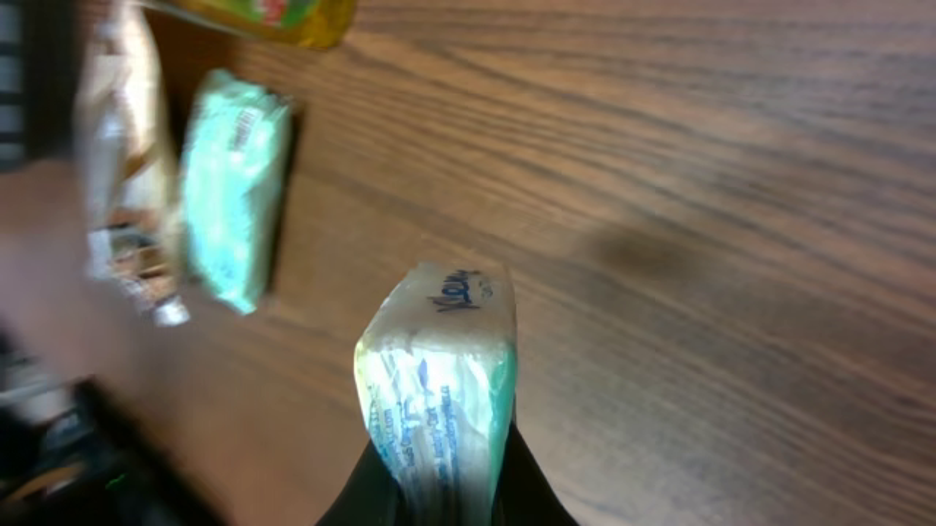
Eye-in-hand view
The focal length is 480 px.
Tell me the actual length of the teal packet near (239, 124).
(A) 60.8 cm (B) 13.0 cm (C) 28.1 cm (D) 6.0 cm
(B) 13.0 cm
